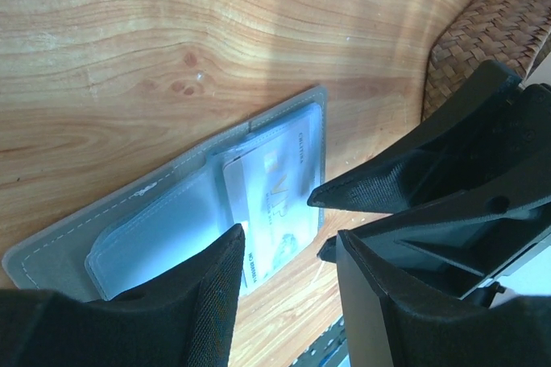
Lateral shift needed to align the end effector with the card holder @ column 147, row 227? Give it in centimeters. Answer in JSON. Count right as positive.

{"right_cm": -5.4}

